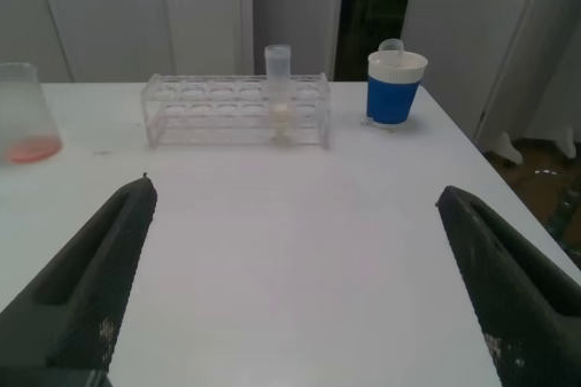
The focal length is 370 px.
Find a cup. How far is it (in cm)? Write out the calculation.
Pixel: (397, 67)
Endpoints: (369, 75), (415, 92)
Size in pixels = √((415 − 369)² + (92 − 75)²) = 49 px
Physical size ≈ 6.6 cm
Distance from the camera = focal length × physical size / size in pixels = 370 × 6.6 / 49 = 49.8 cm
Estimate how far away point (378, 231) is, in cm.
36.7
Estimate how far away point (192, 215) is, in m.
0.389
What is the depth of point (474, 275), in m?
0.099
